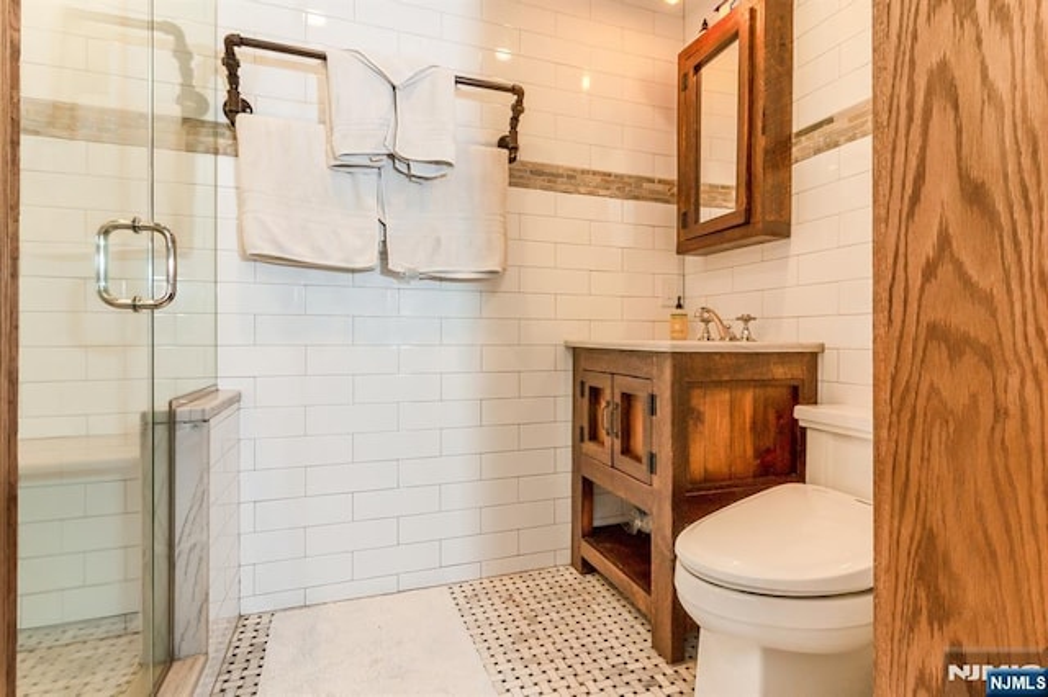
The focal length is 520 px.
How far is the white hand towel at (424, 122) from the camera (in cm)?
171.1
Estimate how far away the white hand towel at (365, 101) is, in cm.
165.5
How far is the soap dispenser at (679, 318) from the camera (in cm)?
207.6
